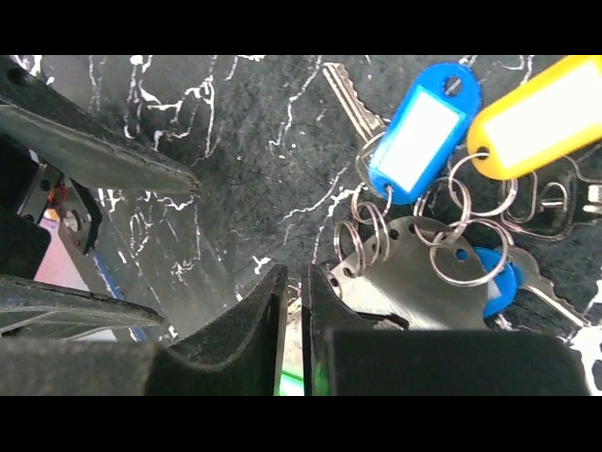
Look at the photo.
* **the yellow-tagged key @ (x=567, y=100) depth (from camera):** 10.0 centimetres.
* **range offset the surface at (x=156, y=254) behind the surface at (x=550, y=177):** 18.2 centimetres.
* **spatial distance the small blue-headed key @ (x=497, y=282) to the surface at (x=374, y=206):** 4.9 centimetres.
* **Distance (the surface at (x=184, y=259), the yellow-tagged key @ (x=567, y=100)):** 22.6 centimetres.
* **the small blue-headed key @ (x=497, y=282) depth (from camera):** 12.7 centimetres.
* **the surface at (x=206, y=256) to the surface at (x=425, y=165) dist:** 15.5 centimetres.
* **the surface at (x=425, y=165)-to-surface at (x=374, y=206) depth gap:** 2.1 centimetres.
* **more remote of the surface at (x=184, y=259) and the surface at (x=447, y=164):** The surface at (x=184, y=259).
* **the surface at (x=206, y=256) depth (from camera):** 24.7 centimetres.
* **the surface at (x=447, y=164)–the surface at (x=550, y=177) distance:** 3.0 centimetres.
